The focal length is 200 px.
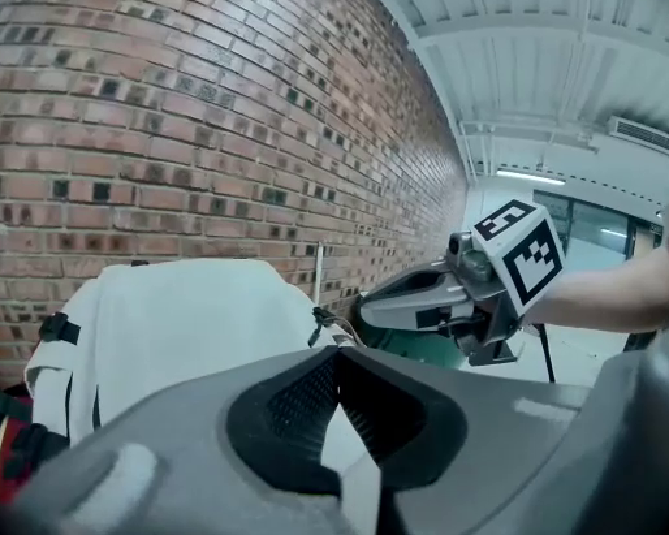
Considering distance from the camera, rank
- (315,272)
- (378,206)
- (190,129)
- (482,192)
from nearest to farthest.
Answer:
1. (190,129)
2. (315,272)
3. (378,206)
4. (482,192)

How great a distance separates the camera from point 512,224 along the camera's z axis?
0.123 meters

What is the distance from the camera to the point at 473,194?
345.8cm

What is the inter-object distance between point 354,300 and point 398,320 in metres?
1.026

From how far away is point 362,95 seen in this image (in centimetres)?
72.8

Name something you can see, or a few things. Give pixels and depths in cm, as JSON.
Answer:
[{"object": "bag", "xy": [176, 314], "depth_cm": 19.1}]

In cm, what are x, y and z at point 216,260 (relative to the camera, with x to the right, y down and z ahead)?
(-18.7, -0.8, 28.4)

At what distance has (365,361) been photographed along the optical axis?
94 millimetres

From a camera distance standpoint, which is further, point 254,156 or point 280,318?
point 254,156

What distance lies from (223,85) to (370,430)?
0.712 metres

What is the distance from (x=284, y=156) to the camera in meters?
0.580

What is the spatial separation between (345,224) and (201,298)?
76.7 centimetres

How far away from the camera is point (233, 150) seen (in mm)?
460

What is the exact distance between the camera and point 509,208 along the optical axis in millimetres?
140

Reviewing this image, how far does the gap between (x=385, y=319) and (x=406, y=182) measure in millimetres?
1355

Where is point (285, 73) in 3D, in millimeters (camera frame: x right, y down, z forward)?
(-162, -632, 460)

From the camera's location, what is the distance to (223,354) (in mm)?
182

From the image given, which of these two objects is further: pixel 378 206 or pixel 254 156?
pixel 378 206
